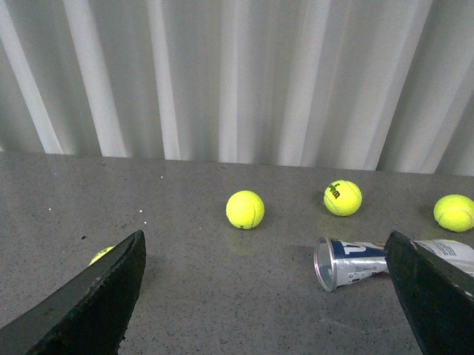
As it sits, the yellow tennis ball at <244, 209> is 6.4 centimeters tall.
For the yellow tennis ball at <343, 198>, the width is 6.8 centimeters.
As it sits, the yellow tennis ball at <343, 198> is 6.3 centimeters tall.
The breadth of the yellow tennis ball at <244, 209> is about 6.5 centimeters.
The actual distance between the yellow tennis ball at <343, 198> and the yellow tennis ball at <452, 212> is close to 20.0 centimeters.
